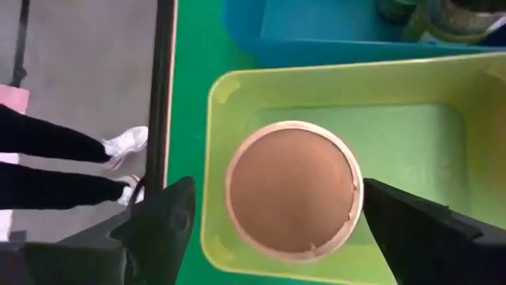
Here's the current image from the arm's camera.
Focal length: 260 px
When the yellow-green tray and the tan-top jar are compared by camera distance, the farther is the yellow-green tray.
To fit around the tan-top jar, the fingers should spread 5.1 centimeters.
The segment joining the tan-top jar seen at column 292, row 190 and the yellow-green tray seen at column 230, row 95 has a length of 11.2 centimeters.
